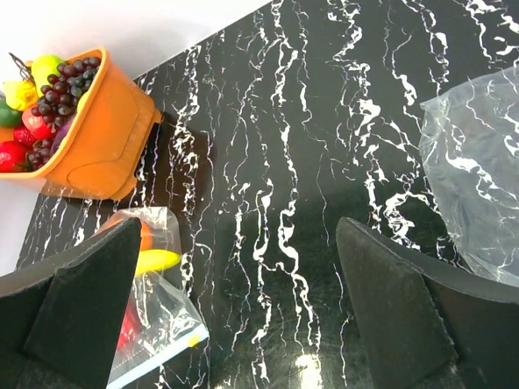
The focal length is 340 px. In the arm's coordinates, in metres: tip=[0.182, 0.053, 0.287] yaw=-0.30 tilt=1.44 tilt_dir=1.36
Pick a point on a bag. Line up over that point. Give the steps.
Bag: pixel (469, 143)
Spot straight below the gripper: (389, 317)
Gap right in the image ≈ 0.122 m
Gap up in the image ≈ 0.168 m
Image right, in the arm's axes = (cos(yaw), sin(yaw)) = (cos(-0.30), sin(-0.30)) = (0.955, -0.296)
Image up, in the arm's axes = (-sin(yaw), cos(yaw)) = (0.296, 0.955)
Move = gap right · image right + gap up · image up = 0.122 · (0.955, -0.296) + 0.168 · (0.296, 0.955) = (0.166, 0.124) m
New position = tip + move = (0.182, 0.053) + (0.166, 0.124) = (0.348, 0.177) m
Distance to move = √(0.166² + 0.124²) = 0.207 m
Lined up before the move (within 0.02 m)? 0.207 ≥ 0.02, so no
